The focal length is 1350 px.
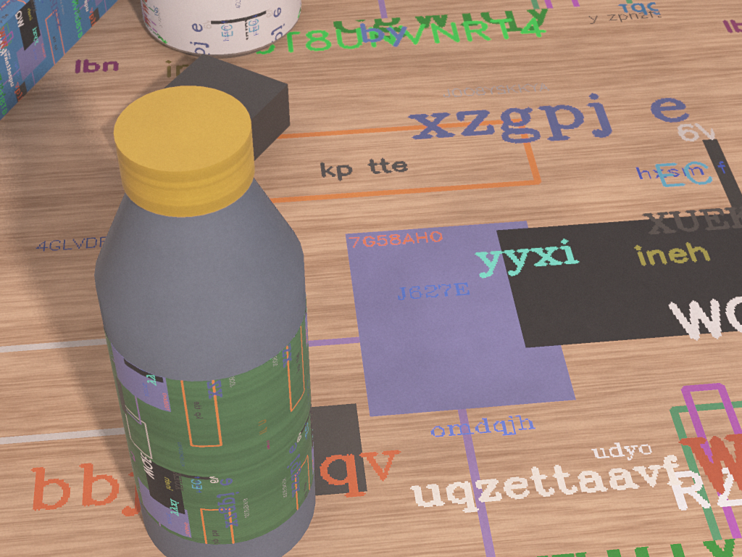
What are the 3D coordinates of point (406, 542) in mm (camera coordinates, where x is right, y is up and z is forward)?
(10, -75, 383)

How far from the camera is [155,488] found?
35.6 cm

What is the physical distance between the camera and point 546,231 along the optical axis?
474 mm

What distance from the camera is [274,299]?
0.313 m

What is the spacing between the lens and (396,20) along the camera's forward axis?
0.566 metres

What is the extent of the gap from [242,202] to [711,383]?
0.189 m

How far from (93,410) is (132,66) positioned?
179mm

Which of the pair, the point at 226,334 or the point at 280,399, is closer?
the point at 226,334

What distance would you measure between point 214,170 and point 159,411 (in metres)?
0.071

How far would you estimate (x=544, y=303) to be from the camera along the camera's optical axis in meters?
0.449

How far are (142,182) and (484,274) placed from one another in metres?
0.192

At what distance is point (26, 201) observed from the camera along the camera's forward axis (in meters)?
0.485

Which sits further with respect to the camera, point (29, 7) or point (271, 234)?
point (29, 7)

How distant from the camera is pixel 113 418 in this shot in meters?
0.415

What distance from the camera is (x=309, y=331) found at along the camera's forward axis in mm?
440

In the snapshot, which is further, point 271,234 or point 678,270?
point 678,270

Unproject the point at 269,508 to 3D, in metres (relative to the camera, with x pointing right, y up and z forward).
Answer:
(-0.027, -0.061, 0.360)
